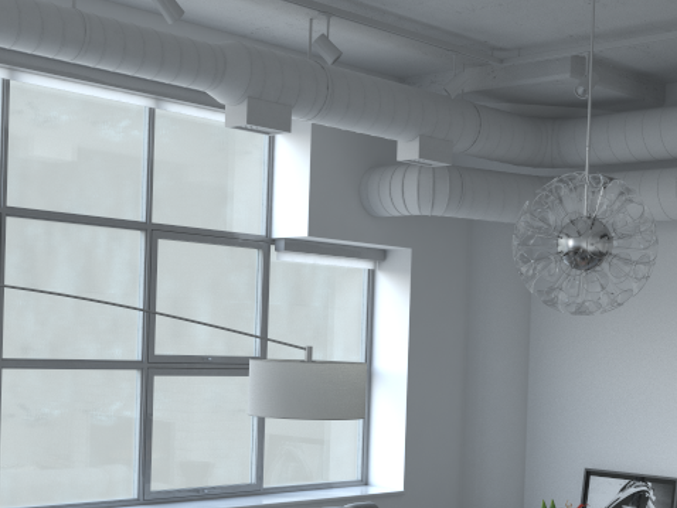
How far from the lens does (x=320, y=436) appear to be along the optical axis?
30.5 metres

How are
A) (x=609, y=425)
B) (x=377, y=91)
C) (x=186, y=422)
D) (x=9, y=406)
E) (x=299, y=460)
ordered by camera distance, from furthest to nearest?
(x=299, y=460) → (x=186, y=422) → (x=9, y=406) → (x=609, y=425) → (x=377, y=91)

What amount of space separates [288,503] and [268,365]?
3051 mm

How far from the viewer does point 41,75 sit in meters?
6.57

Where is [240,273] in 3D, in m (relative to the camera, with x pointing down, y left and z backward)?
(0.46, 2.21, -28.44)

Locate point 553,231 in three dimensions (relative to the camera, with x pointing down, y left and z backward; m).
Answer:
(-0.08, -0.79, -4.63)

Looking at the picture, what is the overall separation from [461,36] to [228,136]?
21.4 m

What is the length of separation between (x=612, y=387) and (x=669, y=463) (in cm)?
63

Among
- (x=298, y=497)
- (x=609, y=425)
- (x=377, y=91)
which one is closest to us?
(x=377, y=91)

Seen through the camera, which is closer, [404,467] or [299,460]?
[404,467]

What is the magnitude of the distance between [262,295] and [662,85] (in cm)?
281

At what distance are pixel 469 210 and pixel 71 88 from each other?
8.07 ft

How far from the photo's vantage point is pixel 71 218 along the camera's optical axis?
6696 millimetres

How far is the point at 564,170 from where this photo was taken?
27.6 ft

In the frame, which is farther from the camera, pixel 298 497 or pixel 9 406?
pixel 9 406

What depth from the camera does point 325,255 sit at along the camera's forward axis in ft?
25.9

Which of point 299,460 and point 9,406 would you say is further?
point 299,460

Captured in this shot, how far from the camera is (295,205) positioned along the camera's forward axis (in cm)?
757

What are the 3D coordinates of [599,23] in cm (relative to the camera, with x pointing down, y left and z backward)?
(-118, -135, -656)

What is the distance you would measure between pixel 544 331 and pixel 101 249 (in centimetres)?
1771

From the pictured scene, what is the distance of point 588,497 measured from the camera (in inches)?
314

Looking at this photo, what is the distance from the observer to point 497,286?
27.8 feet

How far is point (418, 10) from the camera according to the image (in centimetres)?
646
